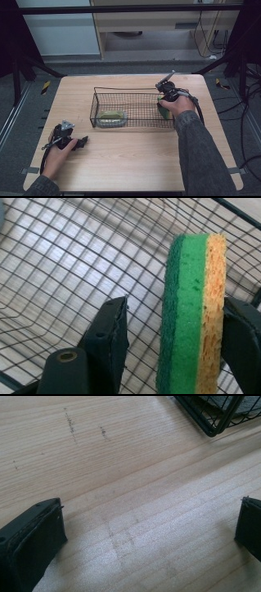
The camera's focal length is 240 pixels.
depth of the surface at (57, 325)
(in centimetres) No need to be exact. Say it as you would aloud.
twenty centimetres
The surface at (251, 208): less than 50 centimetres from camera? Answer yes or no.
yes
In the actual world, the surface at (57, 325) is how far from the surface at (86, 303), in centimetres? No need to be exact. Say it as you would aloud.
three centimetres
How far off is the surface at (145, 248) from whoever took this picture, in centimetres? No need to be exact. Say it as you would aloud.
twenty-one centimetres
